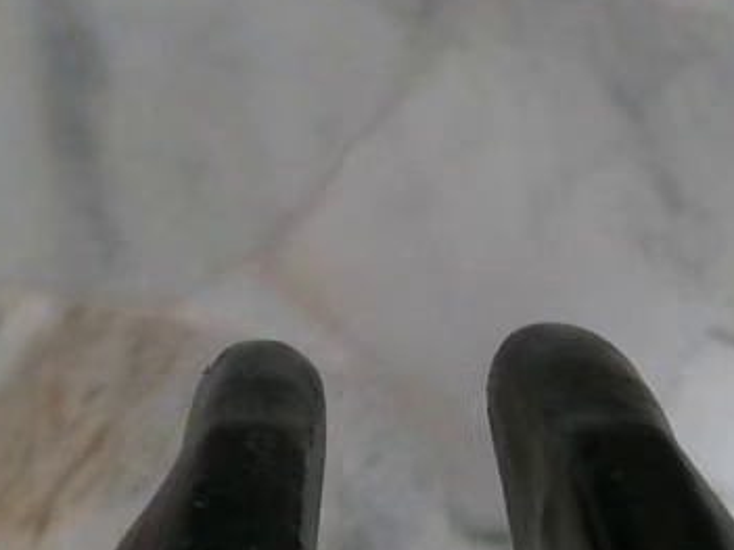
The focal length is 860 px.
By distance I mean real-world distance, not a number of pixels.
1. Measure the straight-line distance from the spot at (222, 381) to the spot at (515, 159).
Estimated: 0.634 m.
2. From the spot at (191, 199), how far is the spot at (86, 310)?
Straight line: 0.120 m.
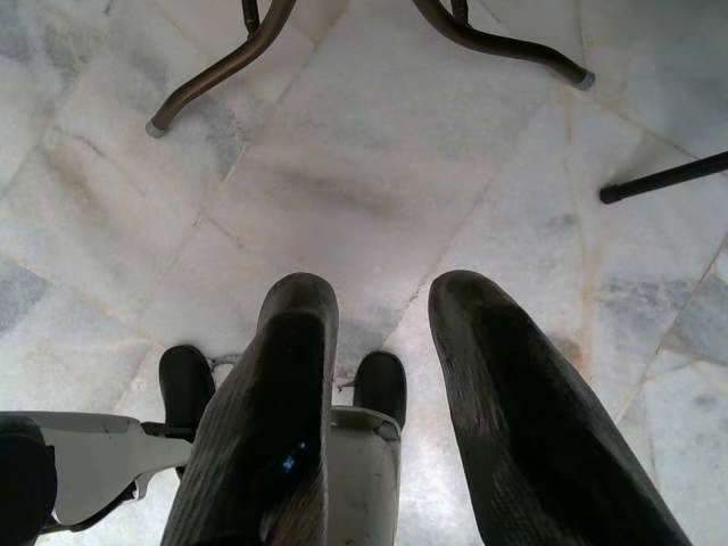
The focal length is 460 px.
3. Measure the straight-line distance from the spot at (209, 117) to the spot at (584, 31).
Estimated: 0.564 m.
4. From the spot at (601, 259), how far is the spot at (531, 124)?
Straight line: 0.216 m.
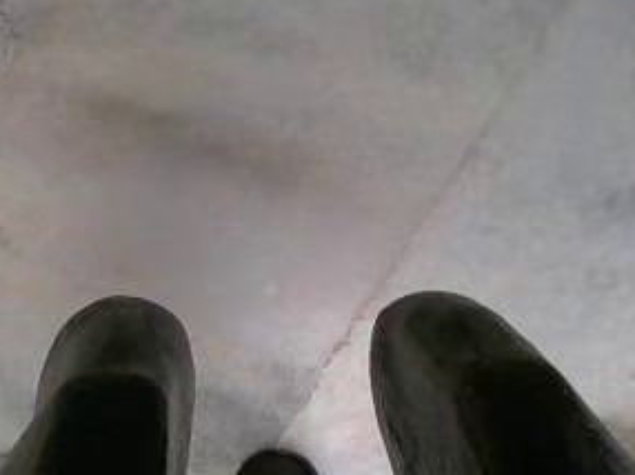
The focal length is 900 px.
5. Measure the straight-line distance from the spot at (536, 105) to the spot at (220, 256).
Estimated: 0.256 m.
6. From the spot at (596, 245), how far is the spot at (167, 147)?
Straight line: 0.320 m.
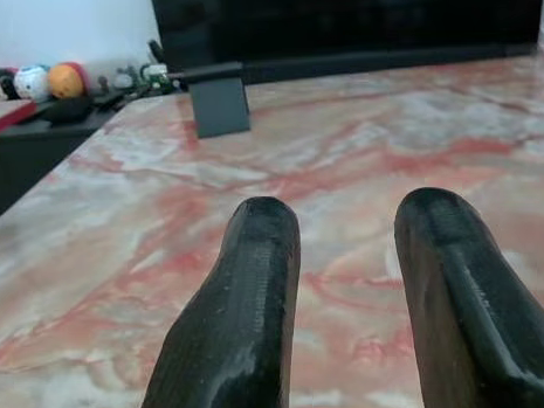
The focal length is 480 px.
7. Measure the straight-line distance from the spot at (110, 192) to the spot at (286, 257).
Estimated: 0.434 m.
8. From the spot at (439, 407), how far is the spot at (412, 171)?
Straight line: 0.373 m.
